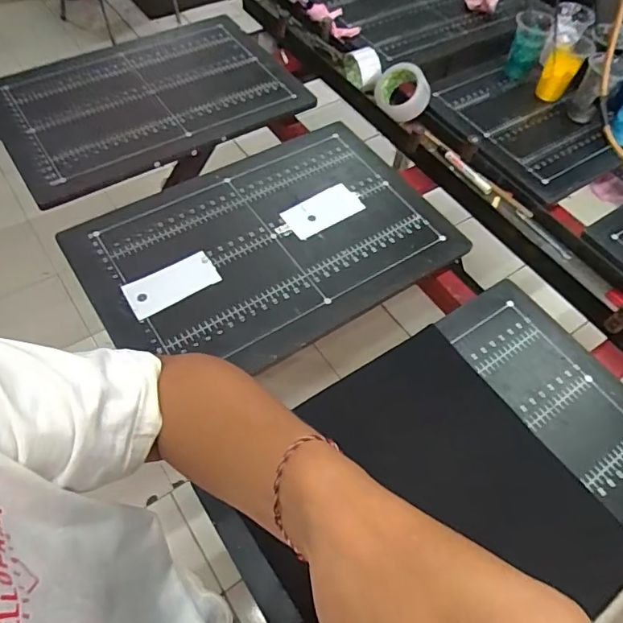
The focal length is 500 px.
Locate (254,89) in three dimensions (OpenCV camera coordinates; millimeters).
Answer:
(-121, -472, 1063)

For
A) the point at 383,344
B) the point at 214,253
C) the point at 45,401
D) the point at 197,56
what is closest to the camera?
the point at 45,401

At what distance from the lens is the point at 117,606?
35.1 centimetres

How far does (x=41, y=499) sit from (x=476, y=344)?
2.063 ft

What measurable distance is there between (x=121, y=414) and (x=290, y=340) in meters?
0.44

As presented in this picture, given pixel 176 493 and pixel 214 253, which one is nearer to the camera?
pixel 214 253

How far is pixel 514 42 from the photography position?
3.451 feet

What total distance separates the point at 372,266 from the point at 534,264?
0.27 m

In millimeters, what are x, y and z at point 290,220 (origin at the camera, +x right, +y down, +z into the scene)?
(-36, -158, 871)

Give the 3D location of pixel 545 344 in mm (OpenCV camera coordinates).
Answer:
(360, 51, 768)

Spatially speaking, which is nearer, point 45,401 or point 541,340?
point 45,401

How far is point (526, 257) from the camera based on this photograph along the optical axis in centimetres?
84.3

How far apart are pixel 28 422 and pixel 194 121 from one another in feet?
2.78

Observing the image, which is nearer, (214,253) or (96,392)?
(96,392)

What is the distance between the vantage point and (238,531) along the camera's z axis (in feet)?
1.95

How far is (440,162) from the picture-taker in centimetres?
95.5

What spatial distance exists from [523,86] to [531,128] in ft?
0.41

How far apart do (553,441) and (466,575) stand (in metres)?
0.62

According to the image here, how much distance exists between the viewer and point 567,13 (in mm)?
1068

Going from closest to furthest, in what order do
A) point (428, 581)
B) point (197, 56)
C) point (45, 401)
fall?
point (428, 581) < point (45, 401) < point (197, 56)

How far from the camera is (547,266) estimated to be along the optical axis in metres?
0.82

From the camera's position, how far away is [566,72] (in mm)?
1034

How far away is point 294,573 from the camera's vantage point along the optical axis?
57.1cm
